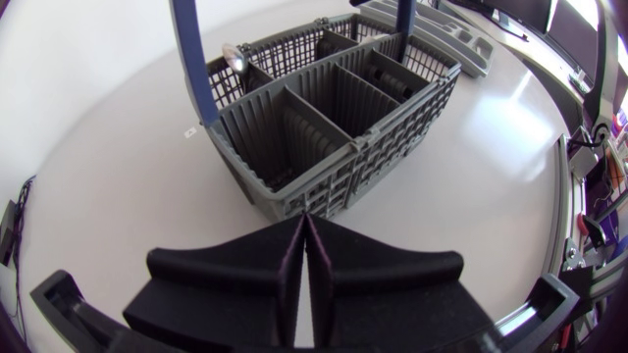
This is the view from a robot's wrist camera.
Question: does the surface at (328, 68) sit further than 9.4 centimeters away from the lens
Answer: yes

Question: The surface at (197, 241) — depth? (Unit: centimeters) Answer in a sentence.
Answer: Along the camera's viewing axis, the surface at (197, 241) is 20.1 centimeters out.

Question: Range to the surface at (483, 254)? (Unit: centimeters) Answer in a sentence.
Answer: The range from the camera to the surface at (483, 254) is 16.9 centimeters.

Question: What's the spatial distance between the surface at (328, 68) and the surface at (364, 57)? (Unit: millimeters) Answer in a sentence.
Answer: The actual distance between the surface at (328, 68) and the surface at (364, 57) is close to 48 millimeters.

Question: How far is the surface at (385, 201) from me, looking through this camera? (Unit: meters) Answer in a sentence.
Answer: The distance from the camera to the surface at (385, 201) is 0.218 meters.

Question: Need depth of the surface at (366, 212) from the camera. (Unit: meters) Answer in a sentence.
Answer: The surface at (366, 212) sits 0.213 meters from the camera.

